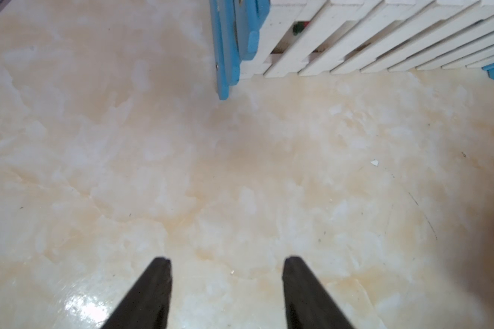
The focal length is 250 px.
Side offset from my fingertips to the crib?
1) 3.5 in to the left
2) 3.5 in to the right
2)
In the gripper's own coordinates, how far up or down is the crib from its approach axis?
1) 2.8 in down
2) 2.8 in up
2)
